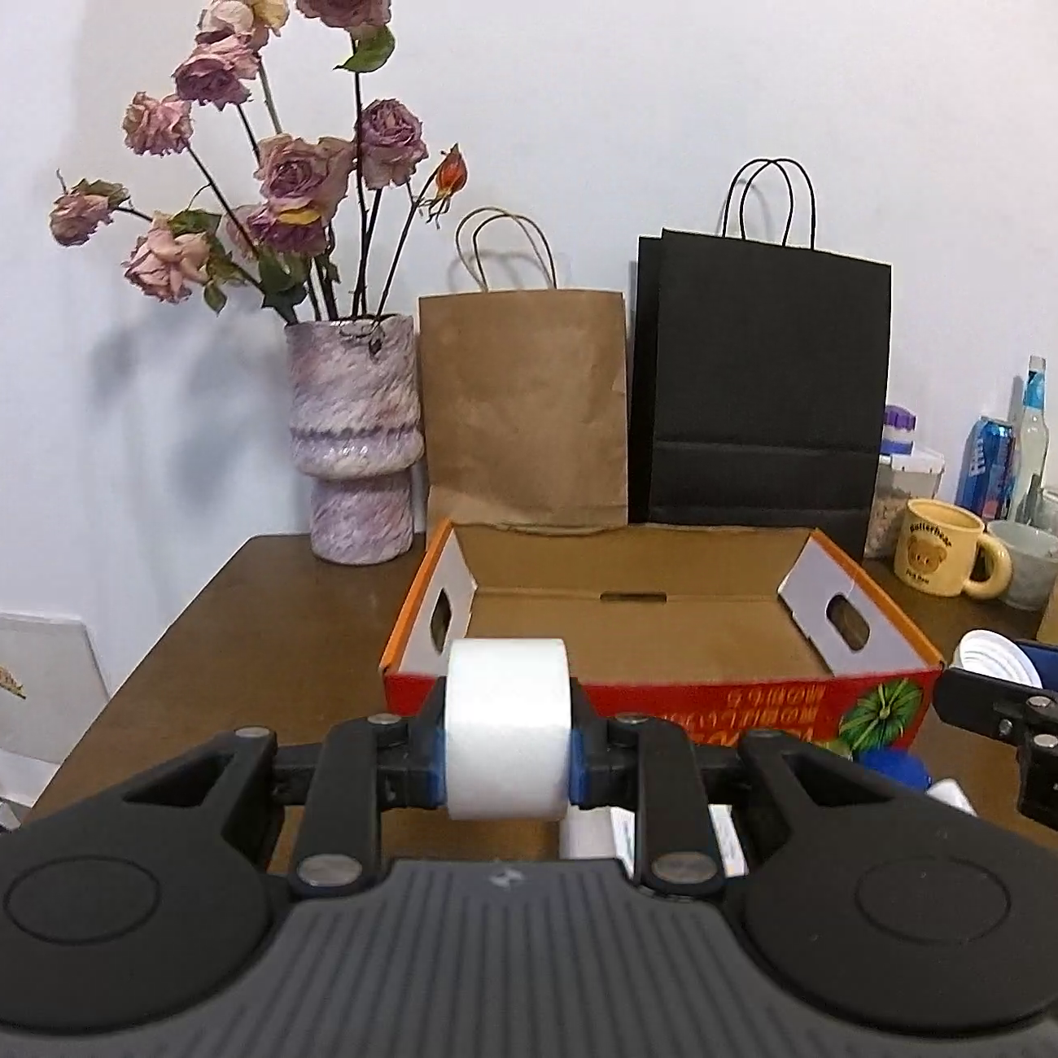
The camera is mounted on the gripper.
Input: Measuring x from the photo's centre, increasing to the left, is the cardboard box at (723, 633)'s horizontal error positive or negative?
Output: Negative.
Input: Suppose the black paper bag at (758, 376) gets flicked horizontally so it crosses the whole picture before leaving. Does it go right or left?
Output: Left.
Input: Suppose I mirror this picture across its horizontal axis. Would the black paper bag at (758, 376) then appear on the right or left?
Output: Right.
